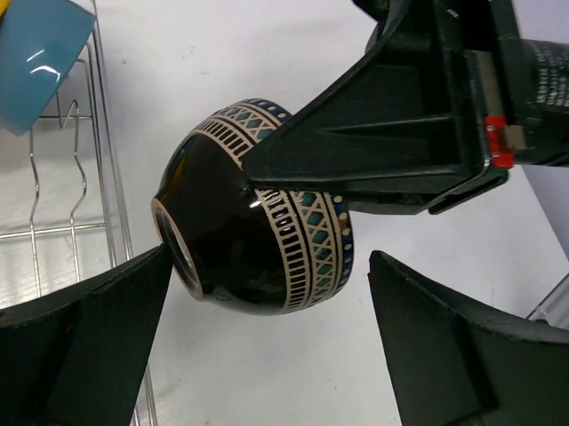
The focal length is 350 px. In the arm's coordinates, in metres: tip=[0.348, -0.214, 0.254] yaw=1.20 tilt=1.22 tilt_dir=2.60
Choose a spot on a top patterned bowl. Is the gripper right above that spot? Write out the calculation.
Top patterned bowl: at (269, 252)
Going straight down, the gripper lands at: (269, 256)
Offset right in the picture ~ -0.005 m
Offset up in the picture ~ -0.001 m
Picture right, in the arm's axes = (cos(yaw), sin(yaw)) = (cos(1.20), sin(1.20)) = (0.362, 0.932)
Picture up, in the arm's axes = (-sin(yaw), cos(yaw)) = (-0.932, 0.362)
Move = offset right * picture right + offset up * picture up = -0.005 * (0.362, 0.932) + (-0.001) * (-0.932, 0.362) = (-0.001, -0.005) m
New position = tip + move = (0.348, -0.214) + (-0.001, -0.005) = (0.347, -0.219) m
Distance to move = sqrt((-0.001)**2 + (-0.005)**2) = 0.005 m
Lined up (within 0.02 m)? 0.005 < 0.02, so yes
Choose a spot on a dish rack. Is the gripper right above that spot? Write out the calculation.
Dish rack: at (64, 225)
Going straight down, the gripper lands at: (269, 256)
Offset right in the picture ~ -0.117 m
Offset up in the picture ~ 0.059 m
Picture right, in the arm's axes = (cos(yaw), sin(yaw)) = (cos(1.20), sin(1.20)) = (0.362, 0.932)
Picture up, in the arm's axes = (-sin(yaw), cos(yaw)) = (-0.932, 0.362)
Move = offset right * picture right + offset up * picture up = -0.117 * (0.362, 0.932) + 0.059 * (-0.932, 0.362) = (-0.097, -0.088) m
New position = tip + move = (0.348, -0.214) + (-0.097, -0.088) = (0.251, -0.302) m
Distance to move = sqrt((-0.097)**2 + (-0.088)**2) = 0.131 m
Lined up (within 0.02 m)? 0.131 >= 0.02, so no
